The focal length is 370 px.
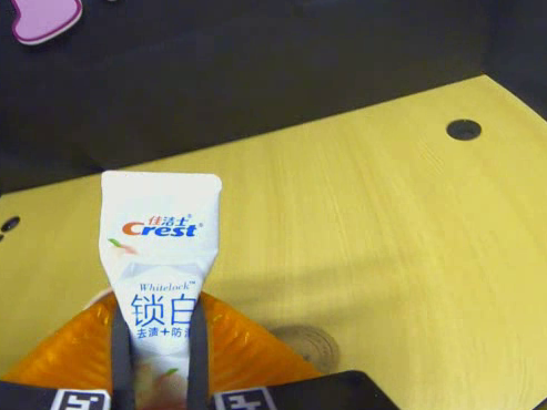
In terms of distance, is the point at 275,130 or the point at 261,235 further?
the point at 275,130

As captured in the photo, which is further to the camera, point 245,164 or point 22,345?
point 245,164

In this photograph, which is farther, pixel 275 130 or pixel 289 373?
pixel 275 130

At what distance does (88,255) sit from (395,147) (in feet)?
1.610

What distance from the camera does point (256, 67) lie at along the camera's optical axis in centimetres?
49.0

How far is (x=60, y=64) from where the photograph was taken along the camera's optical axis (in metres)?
0.420

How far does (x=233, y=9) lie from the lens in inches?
15.97

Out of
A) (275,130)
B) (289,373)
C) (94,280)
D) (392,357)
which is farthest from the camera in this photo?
(275,130)

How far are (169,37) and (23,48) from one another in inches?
8.89

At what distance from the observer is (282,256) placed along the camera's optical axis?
0.395 meters

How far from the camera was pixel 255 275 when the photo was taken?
1.252ft

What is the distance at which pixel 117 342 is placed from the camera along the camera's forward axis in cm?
10.3

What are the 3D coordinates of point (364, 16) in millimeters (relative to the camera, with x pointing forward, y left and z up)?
(440, -154, 287)

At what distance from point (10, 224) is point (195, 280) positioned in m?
0.673

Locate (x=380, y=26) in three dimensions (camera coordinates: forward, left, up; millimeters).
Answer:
(457, -181, 278)

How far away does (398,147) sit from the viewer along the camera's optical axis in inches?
18.71

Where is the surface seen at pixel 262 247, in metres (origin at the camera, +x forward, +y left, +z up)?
(0.412, 0.011, -0.055)

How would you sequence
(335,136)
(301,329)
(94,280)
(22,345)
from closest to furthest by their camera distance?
(301,329) < (22,345) < (94,280) < (335,136)

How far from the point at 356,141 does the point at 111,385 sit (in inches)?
19.33

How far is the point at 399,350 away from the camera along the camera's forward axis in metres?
0.272

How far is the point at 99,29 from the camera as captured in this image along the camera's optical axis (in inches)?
15.22

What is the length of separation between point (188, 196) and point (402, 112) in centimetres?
48.7

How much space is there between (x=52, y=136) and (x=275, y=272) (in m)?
0.478
